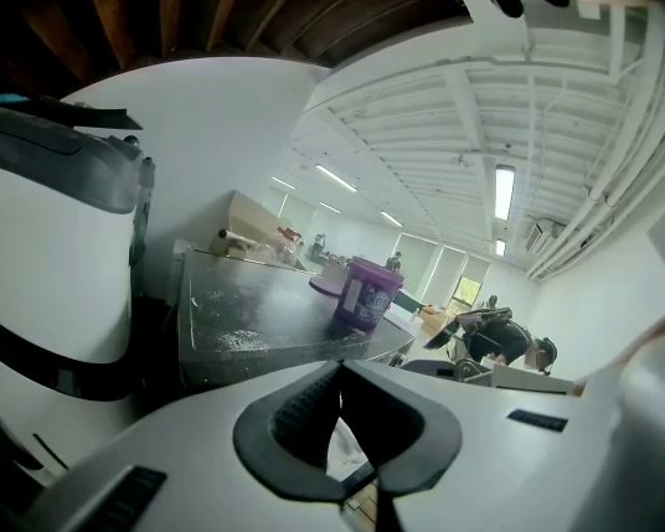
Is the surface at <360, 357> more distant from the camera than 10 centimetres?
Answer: yes
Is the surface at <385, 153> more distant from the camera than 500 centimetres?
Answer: no
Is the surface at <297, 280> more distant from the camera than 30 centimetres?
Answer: yes
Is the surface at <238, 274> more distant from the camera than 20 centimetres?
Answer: yes
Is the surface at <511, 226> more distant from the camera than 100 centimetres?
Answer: yes
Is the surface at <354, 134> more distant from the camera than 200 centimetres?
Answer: yes
